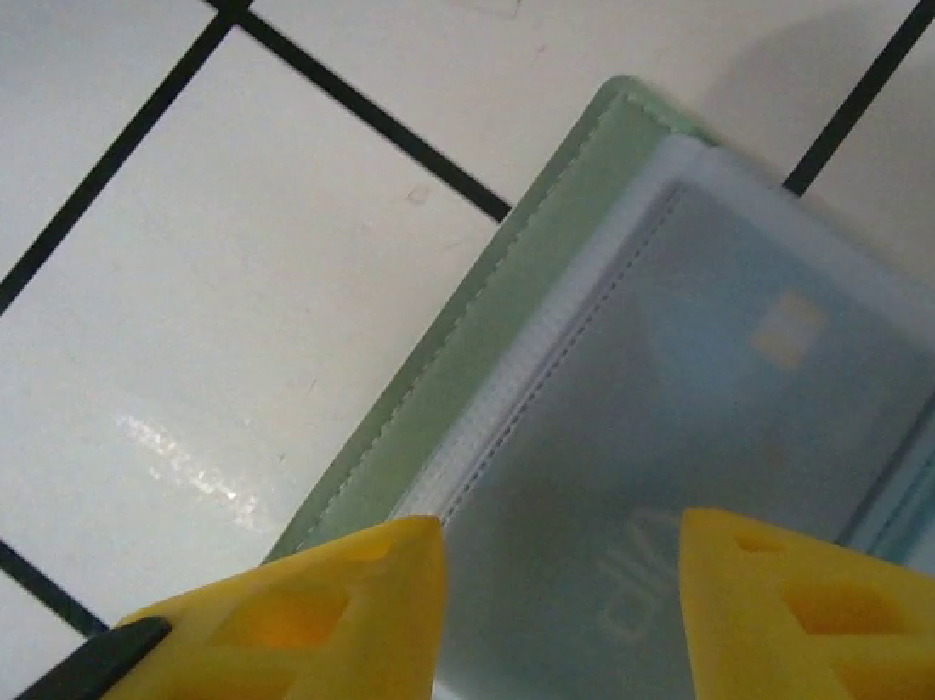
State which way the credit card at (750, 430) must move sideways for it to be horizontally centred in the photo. left
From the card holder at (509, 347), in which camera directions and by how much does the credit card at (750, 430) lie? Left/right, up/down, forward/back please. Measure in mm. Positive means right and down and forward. +37, +12, -6
